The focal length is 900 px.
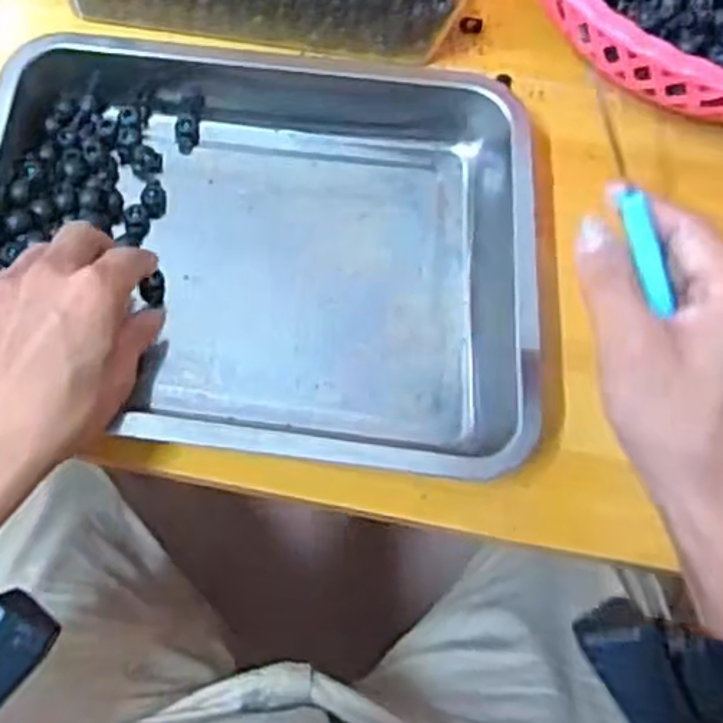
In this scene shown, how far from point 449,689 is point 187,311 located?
290 millimetres

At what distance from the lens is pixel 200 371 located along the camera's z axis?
0.499 metres

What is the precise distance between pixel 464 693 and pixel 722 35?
42.4 centimetres

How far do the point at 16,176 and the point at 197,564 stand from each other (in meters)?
0.510

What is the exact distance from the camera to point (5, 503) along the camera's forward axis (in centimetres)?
37.5

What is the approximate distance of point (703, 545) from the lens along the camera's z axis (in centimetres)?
39.1

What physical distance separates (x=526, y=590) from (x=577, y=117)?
0.317 meters

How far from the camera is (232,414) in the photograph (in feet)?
1.610

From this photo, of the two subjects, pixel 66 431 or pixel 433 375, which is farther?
pixel 433 375

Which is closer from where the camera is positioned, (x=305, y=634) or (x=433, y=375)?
(x=433, y=375)

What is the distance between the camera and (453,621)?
65.7cm

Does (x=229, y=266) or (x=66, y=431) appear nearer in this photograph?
(x=66, y=431)

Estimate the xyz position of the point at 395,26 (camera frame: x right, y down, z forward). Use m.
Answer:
(0.021, -0.212, 0.561)

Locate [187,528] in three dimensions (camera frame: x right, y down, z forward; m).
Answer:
(-0.175, 0.162, 0.903)

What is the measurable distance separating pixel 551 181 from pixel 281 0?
204 millimetres

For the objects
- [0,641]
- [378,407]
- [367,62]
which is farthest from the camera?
[367,62]

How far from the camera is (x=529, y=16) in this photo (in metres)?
0.613

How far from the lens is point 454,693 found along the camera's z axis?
609 millimetres

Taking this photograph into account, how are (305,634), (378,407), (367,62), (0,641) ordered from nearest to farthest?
(0,641)
(378,407)
(367,62)
(305,634)

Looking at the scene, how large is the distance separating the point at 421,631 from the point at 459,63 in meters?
0.385

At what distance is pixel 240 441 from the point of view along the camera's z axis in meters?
0.457

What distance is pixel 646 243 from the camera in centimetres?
39.2

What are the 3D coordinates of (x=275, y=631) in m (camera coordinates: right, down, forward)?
(-0.090, 0.258, 0.919)
